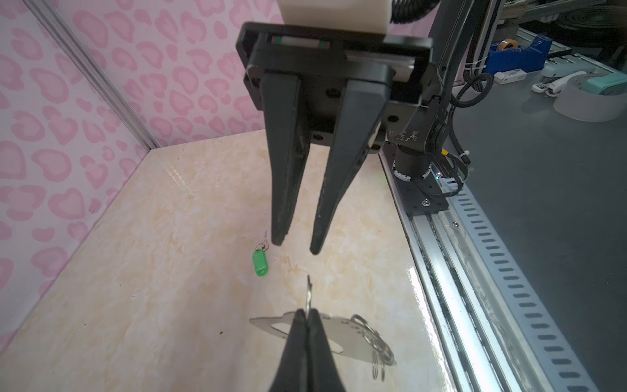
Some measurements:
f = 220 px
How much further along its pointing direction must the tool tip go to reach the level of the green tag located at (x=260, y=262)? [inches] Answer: 9.3 inches
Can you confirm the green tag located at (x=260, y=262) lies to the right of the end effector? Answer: no
